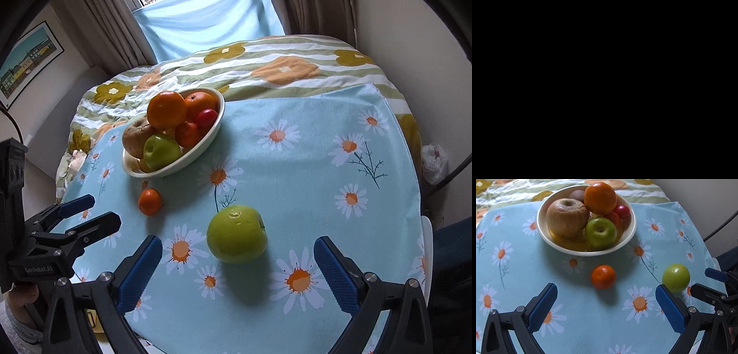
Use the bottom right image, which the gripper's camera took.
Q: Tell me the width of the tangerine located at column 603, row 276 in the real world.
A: Around 3.5 cm.
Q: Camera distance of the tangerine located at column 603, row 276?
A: Around 15.7 cm.
